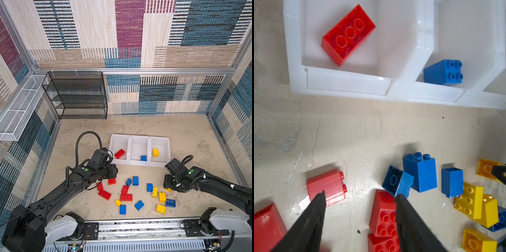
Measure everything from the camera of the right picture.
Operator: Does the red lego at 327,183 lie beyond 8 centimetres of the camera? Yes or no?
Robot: yes
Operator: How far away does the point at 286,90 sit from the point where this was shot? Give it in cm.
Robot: approximately 14.9 centimetres
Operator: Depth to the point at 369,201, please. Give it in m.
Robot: approximately 0.198 metres
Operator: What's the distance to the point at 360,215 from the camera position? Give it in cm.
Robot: approximately 19.1 centimetres
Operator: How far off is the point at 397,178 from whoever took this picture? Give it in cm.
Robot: approximately 19.3 centimetres
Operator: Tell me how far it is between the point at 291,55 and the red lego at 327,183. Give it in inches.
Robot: approximately 5.0 inches
